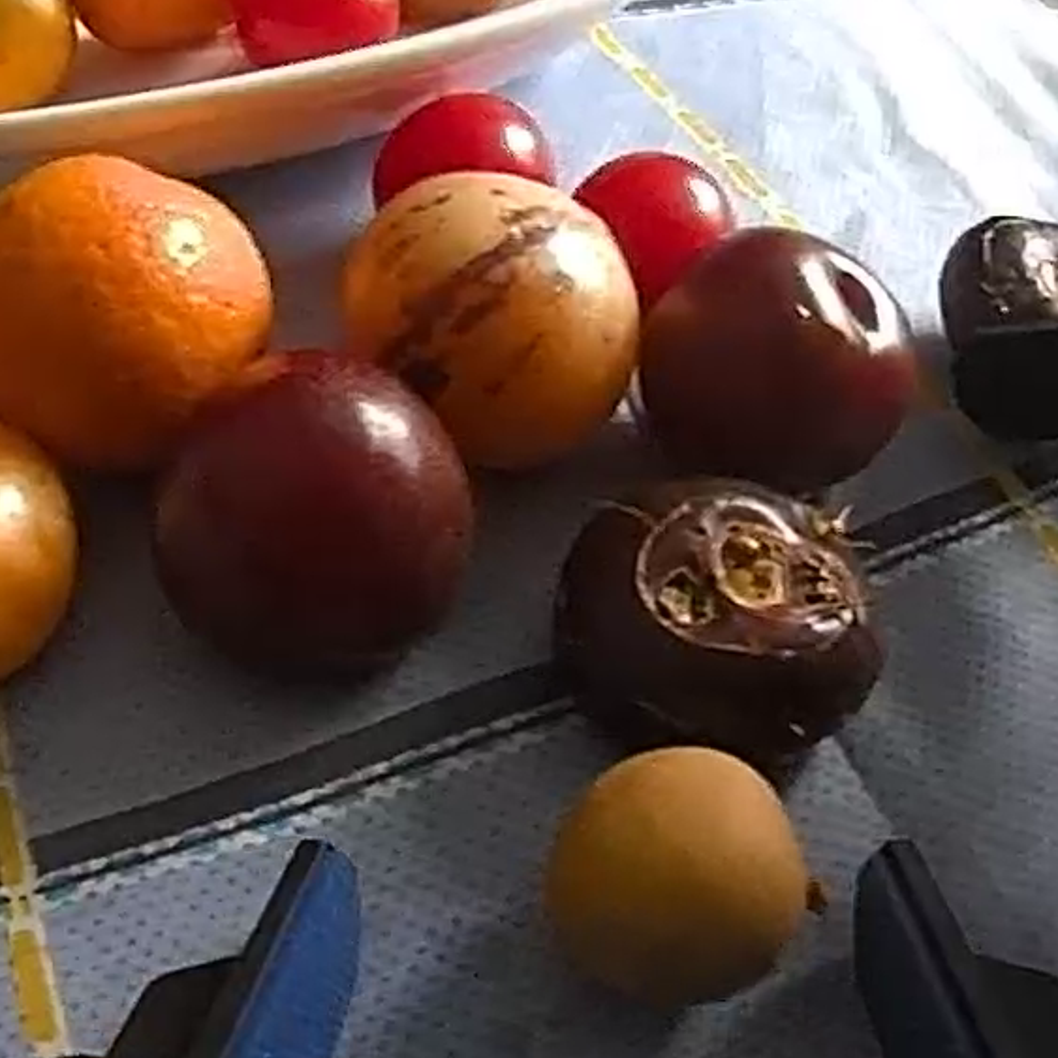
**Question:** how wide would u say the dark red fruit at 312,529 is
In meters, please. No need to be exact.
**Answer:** Approximately 0.04m.

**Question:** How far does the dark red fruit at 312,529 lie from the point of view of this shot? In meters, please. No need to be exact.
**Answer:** Looks like 0.12m.

